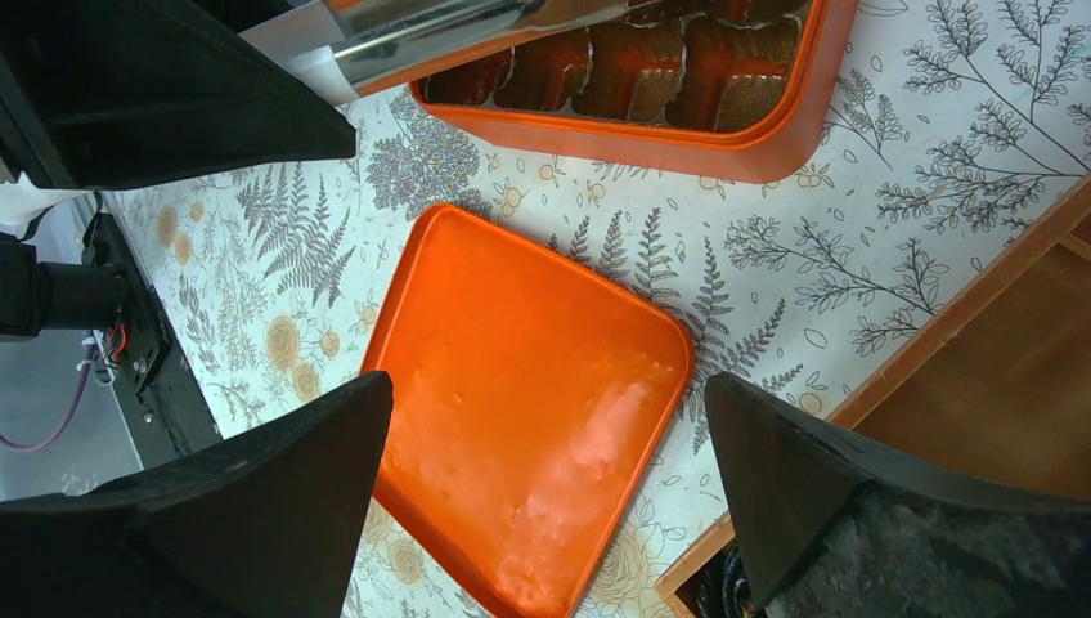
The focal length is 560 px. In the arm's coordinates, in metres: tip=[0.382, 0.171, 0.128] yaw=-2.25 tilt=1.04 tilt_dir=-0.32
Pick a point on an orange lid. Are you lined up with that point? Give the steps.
Orange lid: at (535, 361)
Going straight down, the gripper lands at: (685, 369)
Gap right in the image ≈ -0.082 m
Gap up in the image ≈ 0.003 m
Image right, in the arm's axes = (cos(yaw), sin(yaw)) = (cos(-2.25), sin(-2.25)) = (-0.628, -0.778)
Image up, in the arm's axes = (-sin(yaw), cos(yaw)) = (0.778, -0.628)
Move = gap right * image right + gap up * image up = -0.082 * (-0.628, -0.778) + 0.003 * (0.778, -0.628) = (0.054, 0.062) m
Goal = tip + move = (0.382, 0.171) + (0.054, 0.062) = (0.436, 0.233) m
Length of the move = sqrt(0.054^2 + 0.062^2) = 0.082 m
Lined up (within 0.02 m)? 0.082 >= 0.02, so no
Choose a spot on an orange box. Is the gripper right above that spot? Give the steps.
Orange box: at (751, 155)
Going straight down, the gripper lands at: (685, 369)
Gap right in the image ≈ 0.038 m
Gap up in the image ≈ 0.078 m
Image right, in the arm's axes = (cos(yaw), sin(yaw)) = (cos(-2.25), sin(-2.25)) = (-0.628, -0.778)
Image up, in the arm's axes = (-sin(yaw), cos(yaw)) = (0.778, -0.628)
Move = gap right * image right + gap up * image up = 0.038 * (-0.628, -0.778) + 0.078 * (0.778, -0.628) = (0.037, -0.079) m
Goal = tip + move = (0.382, 0.171) + (0.037, -0.079) = (0.419, 0.092) m
Length of the move = sqrt(0.037^2 + (-0.079)^2) = 0.087 m
Lined up (within 0.02 m)? 0.087 >= 0.02, so no
